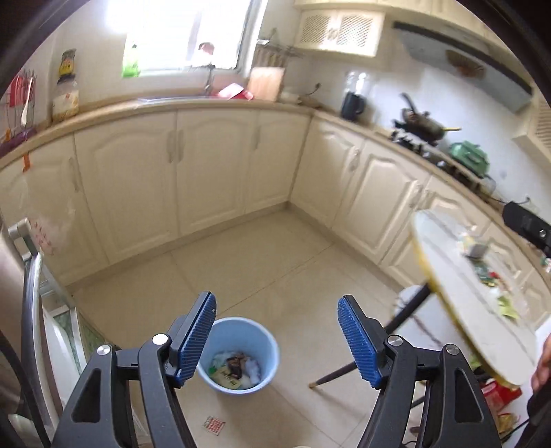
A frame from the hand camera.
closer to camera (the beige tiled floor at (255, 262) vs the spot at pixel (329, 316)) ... the spot at pixel (329, 316)
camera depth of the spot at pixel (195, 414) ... 0.637 m
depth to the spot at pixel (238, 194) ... 1.251 m
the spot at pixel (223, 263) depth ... 1.326 m
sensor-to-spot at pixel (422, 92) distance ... 1.094 m
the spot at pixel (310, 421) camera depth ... 0.707 m
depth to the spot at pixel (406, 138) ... 1.070 m
